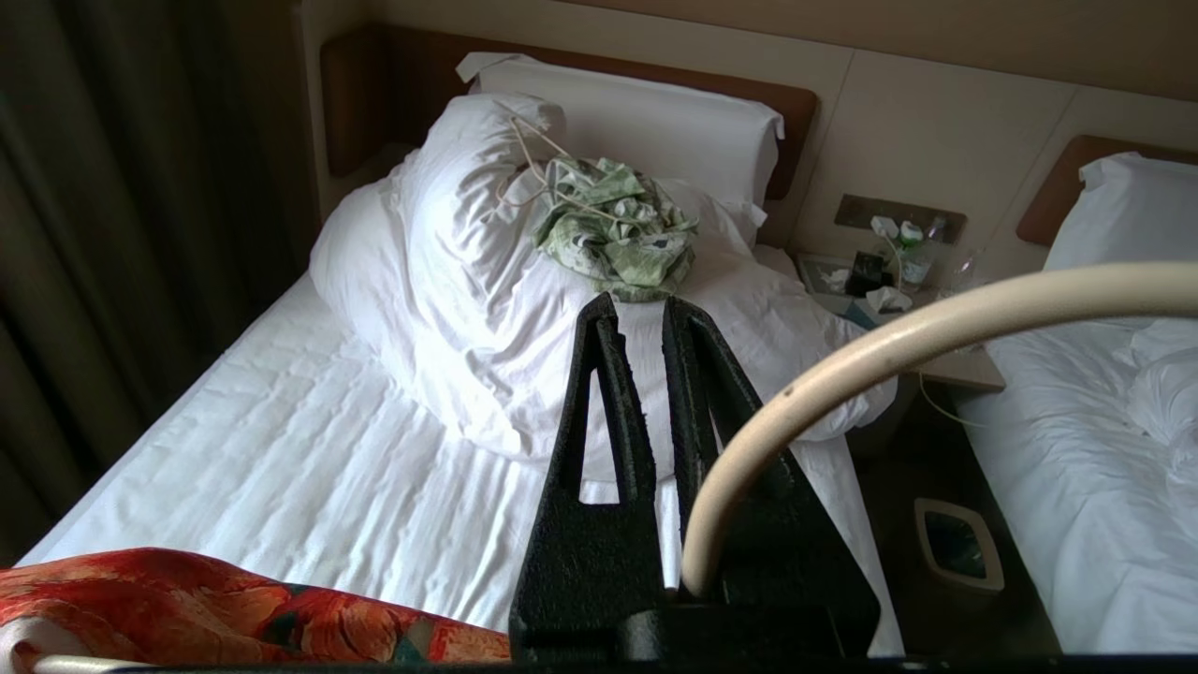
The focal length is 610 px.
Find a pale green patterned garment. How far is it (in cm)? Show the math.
Pixel: (630, 251)
Edges: (547, 190), (688, 271)
Span in pixels = √((688 - 547)² + (271 - 190)²) = 163 px
Real span ≈ 26.4 cm
Distance = focal length × real span / span in pixels = 610 × 26.4 / 163 = 98.8 cm
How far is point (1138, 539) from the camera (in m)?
1.037
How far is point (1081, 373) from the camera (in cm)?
138.0
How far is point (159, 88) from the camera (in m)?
1.588
